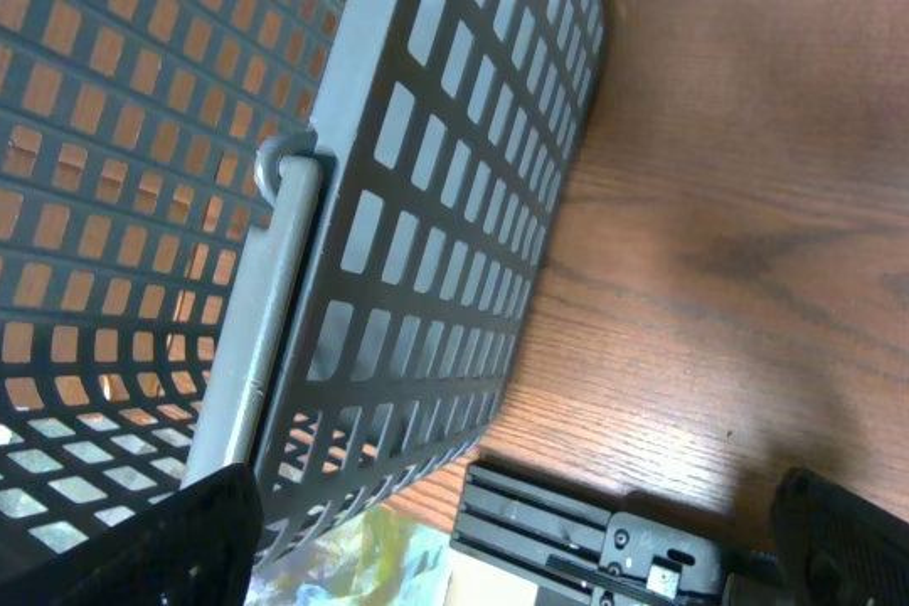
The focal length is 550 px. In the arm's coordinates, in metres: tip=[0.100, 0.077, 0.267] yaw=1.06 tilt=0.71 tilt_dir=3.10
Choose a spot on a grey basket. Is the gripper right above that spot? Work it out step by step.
Grey basket: at (448, 116)
Going straight down, the gripper lands at: (665, 425)
Error right in the image ≈ -0.047 m
Error up in the image ≈ 0.111 m
Image right, in the arm's axes = (cos(yaw), sin(yaw)) = (cos(1.06), sin(1.06)) = (0.489, 0.872)
Image up, in the arm's axes = (-sin(yaw), cos(yaw)) = (-0.872, 0.489)
Move = error right × image right + error up × image up = -0.047 × (0.489, 0.872) + 0.111 × (-0.872, 0.489) = (-0.120, 0.013) m
New position = tip + move = (0.100, 0.077) + (-0.120, 0.013) = (-0.020, 0.090) m
Length of the move = √((-0.120)² + 0.013²) = 0.121 m
Lined up (within 0.02 m)? 0.121 ≥ 0.02, so no
